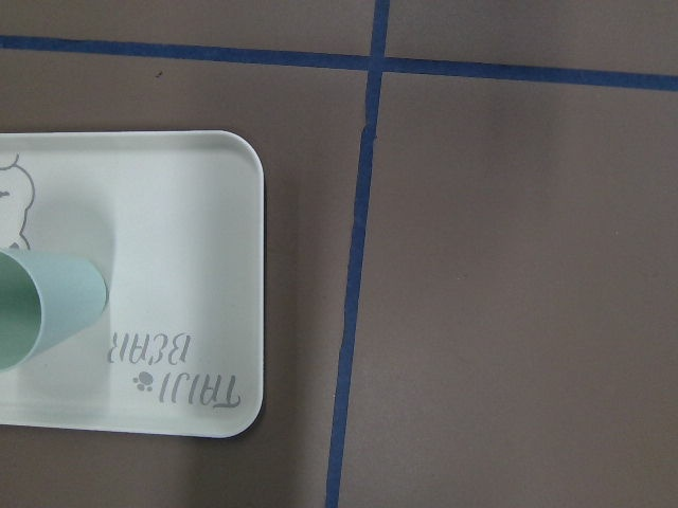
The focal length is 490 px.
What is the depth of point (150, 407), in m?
0.374
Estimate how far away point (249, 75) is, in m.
0.357
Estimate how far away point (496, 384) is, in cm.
35.0
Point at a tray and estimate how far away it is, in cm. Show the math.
Pixel: (161, 206)
Edge pixels: (131, 132), (131, 431)
Size in the image = 431 - 132 = 299 px
Actual size ≈ 22.6 cm
Distance from the camera = focal length · actual size / size in the image = 490 · 22.6 / 299 = 37.0 cm
